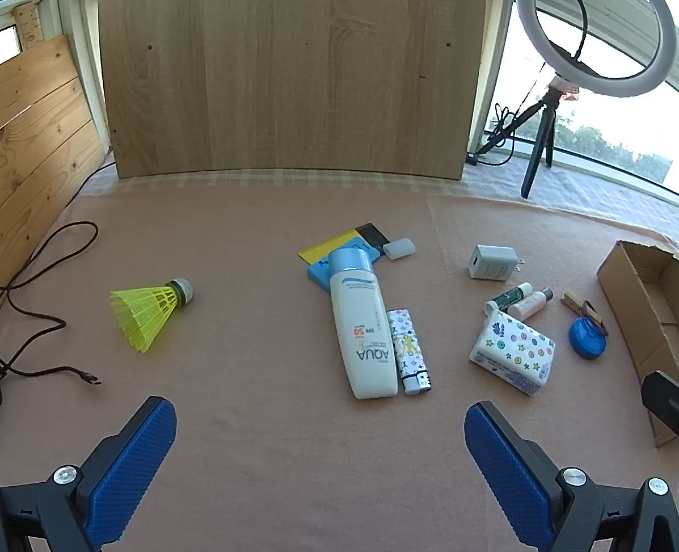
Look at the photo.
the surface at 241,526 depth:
19cm
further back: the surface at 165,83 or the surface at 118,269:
the surface at 165,83
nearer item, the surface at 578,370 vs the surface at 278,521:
the surface at 278,521
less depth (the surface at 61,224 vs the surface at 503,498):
the surface at 503,498
